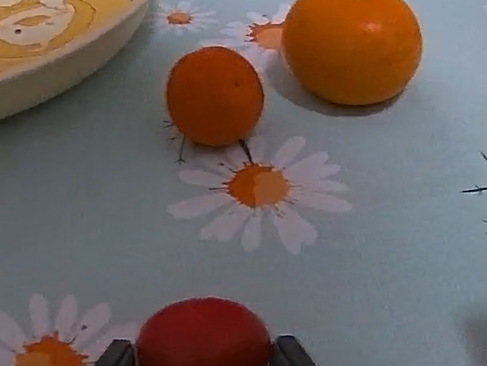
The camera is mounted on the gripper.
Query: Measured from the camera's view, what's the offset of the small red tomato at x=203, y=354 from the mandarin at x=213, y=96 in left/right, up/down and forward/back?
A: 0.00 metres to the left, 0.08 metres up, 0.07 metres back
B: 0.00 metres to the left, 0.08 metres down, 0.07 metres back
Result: B
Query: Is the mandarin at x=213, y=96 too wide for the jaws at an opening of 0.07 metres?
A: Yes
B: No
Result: B
